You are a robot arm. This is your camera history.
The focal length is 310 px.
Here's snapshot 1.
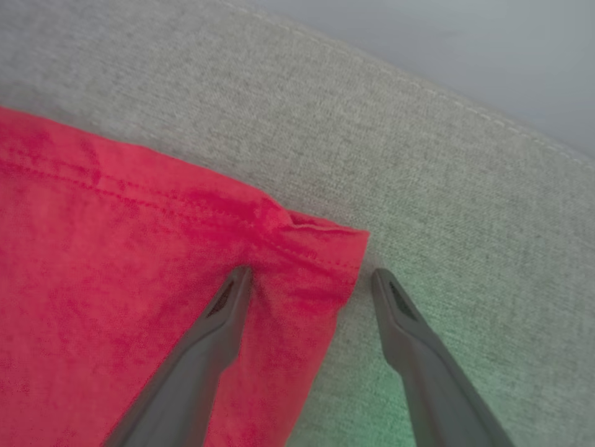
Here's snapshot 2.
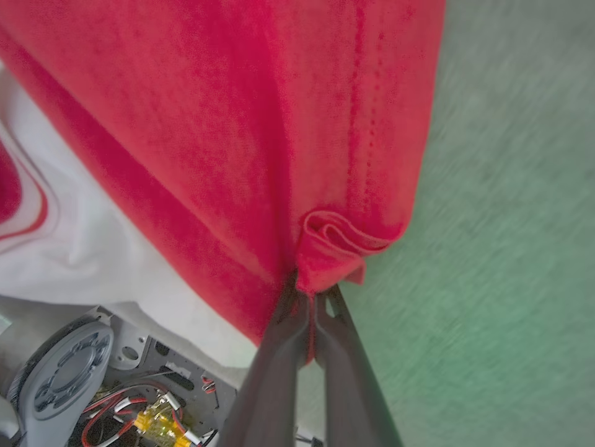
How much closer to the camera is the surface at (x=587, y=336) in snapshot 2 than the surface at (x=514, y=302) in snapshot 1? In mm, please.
31 millimetres
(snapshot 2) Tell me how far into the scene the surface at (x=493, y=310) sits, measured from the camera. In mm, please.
102 millimetres
